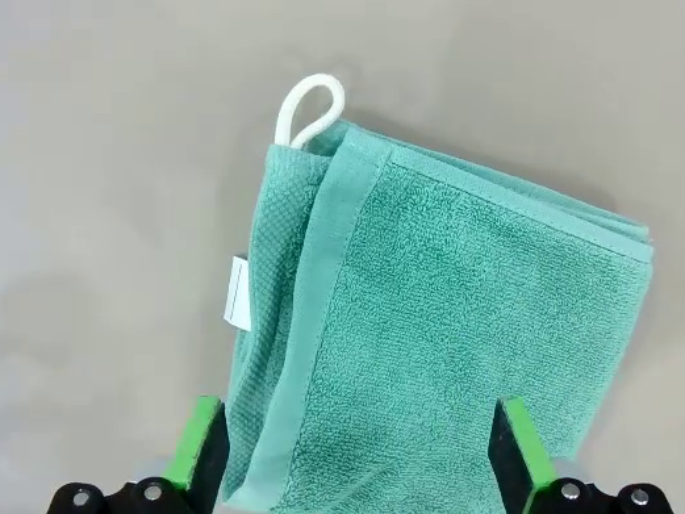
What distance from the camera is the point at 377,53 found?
0.18m

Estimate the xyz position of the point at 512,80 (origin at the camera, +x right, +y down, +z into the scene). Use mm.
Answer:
(71, -75, 185)

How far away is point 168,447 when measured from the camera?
24.3 cm

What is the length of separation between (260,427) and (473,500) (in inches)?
4.22

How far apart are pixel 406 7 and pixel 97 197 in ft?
0.54

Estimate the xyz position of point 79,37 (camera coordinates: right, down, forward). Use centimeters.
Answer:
(-12.7, -10.5, 18.7)

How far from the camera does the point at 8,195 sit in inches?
8.25

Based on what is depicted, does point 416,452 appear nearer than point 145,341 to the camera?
Yes

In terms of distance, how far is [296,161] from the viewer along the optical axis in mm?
170

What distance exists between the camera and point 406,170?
0.17m

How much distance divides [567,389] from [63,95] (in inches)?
10.76

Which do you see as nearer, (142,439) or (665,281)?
(665,281)

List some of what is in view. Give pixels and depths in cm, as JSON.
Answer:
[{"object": "green towel", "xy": [443, 329], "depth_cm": 18.3}]

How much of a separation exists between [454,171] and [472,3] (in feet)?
0.26

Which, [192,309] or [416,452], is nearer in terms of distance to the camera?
[416,452]

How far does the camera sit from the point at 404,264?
177 mm

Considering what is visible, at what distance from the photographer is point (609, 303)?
18.0 cm

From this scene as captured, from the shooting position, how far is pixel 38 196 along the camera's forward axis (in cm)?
20.9
